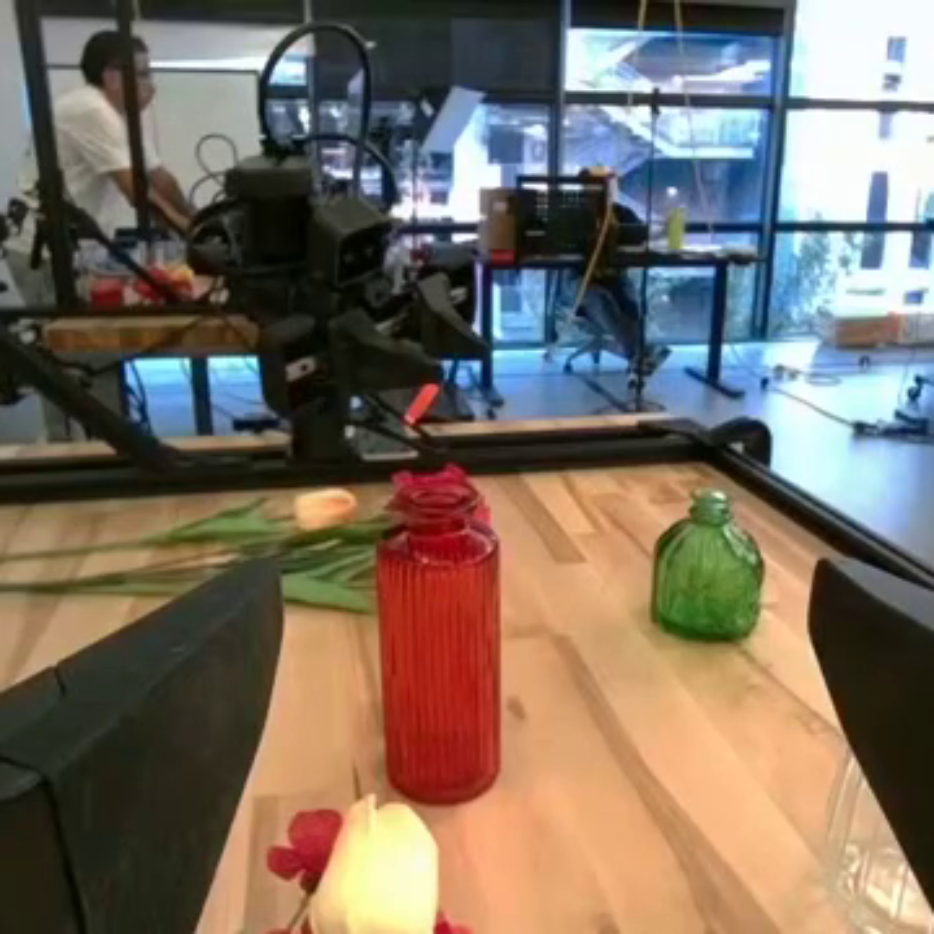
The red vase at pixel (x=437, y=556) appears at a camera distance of 339 millimeters.
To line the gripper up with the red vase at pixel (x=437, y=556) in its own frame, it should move 33 millimeters to the left and 101 millimeters down.
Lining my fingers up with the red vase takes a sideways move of 33 millimeters to the left.
